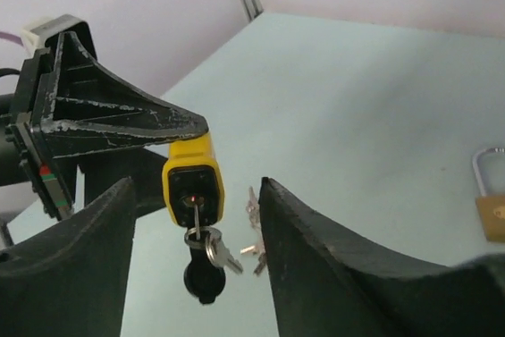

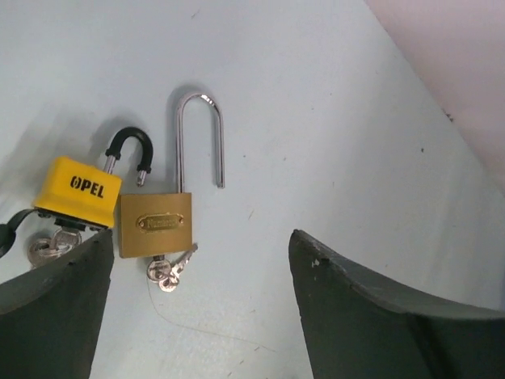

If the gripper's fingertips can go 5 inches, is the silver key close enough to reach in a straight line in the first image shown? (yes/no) Yes
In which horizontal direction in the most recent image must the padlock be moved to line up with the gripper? right
